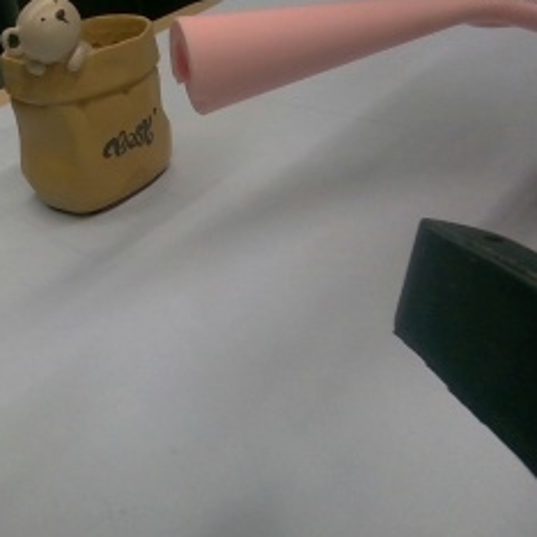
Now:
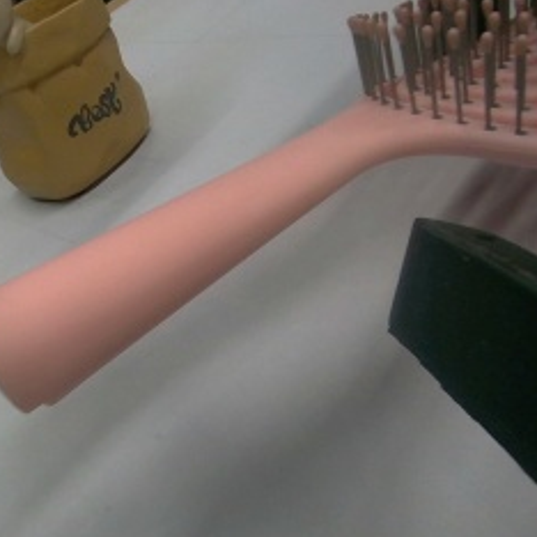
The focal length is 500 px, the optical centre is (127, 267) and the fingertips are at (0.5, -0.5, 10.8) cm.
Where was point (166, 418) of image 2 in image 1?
[181, 434]
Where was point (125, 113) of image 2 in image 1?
[154, 146]
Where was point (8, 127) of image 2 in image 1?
[46, 136]
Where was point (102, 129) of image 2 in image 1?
[132, 156]
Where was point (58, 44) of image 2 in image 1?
[113, 72]
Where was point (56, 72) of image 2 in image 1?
[104, 95]
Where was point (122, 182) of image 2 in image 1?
[141, 208]
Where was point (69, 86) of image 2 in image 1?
[114, 110]
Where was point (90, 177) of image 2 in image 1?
[111, 198]
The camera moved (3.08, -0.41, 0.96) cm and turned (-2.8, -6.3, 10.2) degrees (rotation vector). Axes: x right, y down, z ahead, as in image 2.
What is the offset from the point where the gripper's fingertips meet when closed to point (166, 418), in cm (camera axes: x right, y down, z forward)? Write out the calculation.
In image 1: (181, 434)
Lens distortion: small
Without the rotation = (181, 434) rotated by (2.8, 6.3, -10.2) degrees = (263, 393)
Shift in x = 263 - 166 = 97 px
Pixels from centre = 263 - 127 = 136 px
Depth = (focal length * move right - pixels from centre * move ahead) / shift = (500 * 3.08 - 136 * 0.96) / 97 = (1540 - 130.56) / 97 = 1409.44 / 97 = 14.5 cm
Right of the camera = (x - centre x) * depth / focal length = (166 - 127) * 14.5 / 500 = 1.1 cm
Down from the camera = (y - centre y) * depth / focal length = (418 - 267) * 14.5 / 500 = 4.4 cm
From the fingertips = (right, down, depth) - fingertips = (1.1, 4.4, 14.5) - (0.5, -0.5, 10.8) = (0.6, 4.9, 3.7) cm
Would closing now pinch that exact spot? no
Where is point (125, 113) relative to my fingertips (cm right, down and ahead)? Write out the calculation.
In image 1: (154, 146)
Lens distortion: small
Without the rotation = (154, 146) rotated by (2.8, 6.3, -10.2) degrees = (185, 111)
Shift in x = 185 - 125 = 60 px
Pixels from centre = 185 - 127 = 58 px
Depth = (focal length * move right - pixels from centre * move ahead) / shift = (500 * 3.08 - 58 * 0.96) / 60 = (1540 - 55.68) / 60 = 1484.32 / 60 = 24.7 cm
Right of the camera = (x - centre x) * depth / focal length = (125 - 127) * 24.7 / 500 = -0.1 cm
Down from the camera = (y - centre y) * depth / focal length = (113 - 267) * 24.7 / 500 = -7.6 cm
From the fingertips = (right, down, depth) - fingertips = (-0.1, -7.6, 24.7) - (0.5, -0.5, 10.8) = (-0.6, -7.1, 13.9) cm
Would closing now pinch that exact spot? no
